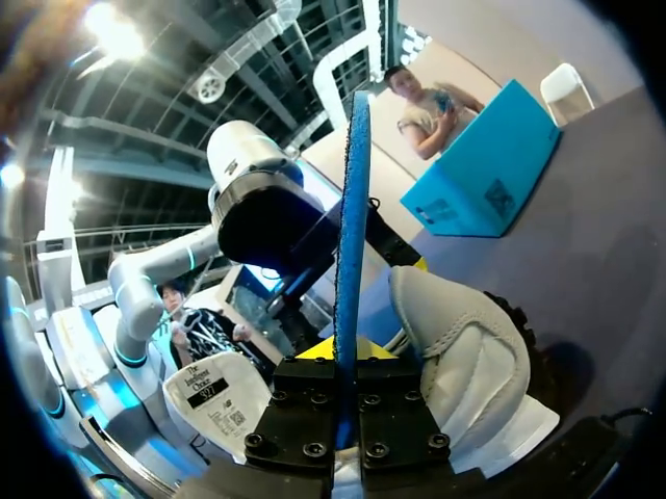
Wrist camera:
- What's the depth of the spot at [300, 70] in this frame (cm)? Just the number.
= 364.8
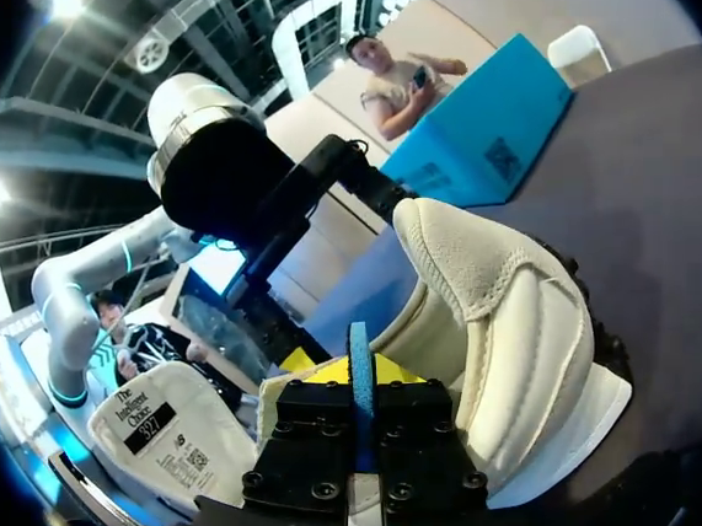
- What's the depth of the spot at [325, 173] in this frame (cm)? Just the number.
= 14.3
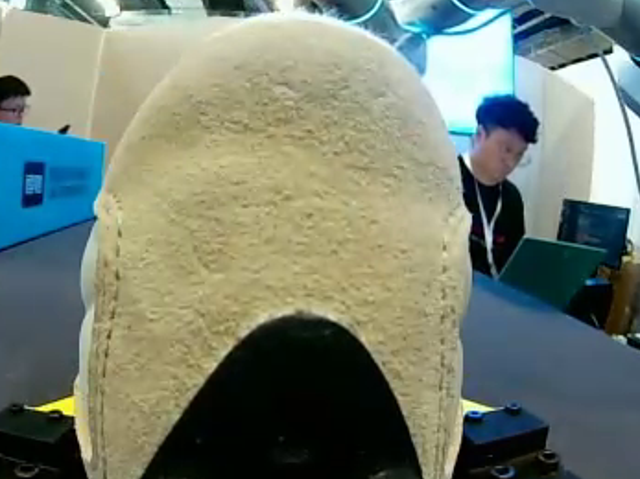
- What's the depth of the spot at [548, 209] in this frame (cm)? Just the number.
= 234.9
